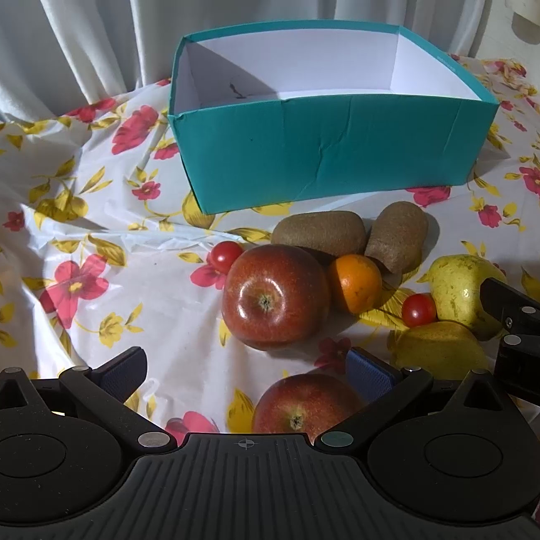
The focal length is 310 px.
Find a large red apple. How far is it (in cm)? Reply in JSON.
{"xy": [310, 403], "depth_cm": 15.0}
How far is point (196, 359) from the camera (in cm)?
21.8
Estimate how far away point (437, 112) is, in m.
0.19
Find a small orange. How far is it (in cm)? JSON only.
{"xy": [353, 276], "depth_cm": 19.5}
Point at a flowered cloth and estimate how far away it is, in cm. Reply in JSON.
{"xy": [62, 239], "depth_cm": 26.3}
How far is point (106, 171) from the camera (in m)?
0.34
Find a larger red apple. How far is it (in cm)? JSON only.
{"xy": [275, 302], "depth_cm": 17.6}
